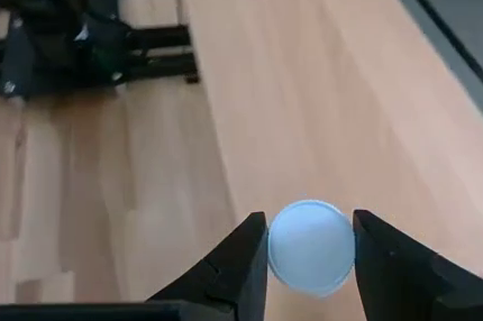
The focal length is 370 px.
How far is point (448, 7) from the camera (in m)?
2.18
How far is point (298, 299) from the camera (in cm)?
17.8
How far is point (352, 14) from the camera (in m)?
0.31
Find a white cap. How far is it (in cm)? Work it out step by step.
Location: (311, 238)
Endpoints: (311, 200), (311, 294)
Size in pixels = 294 - 200 = 94 px
Actual size ≈ 2.6 cm
Depth = focal length × actual size / size in pixels = 370 × 2.6 / 94 = 10.2 cm
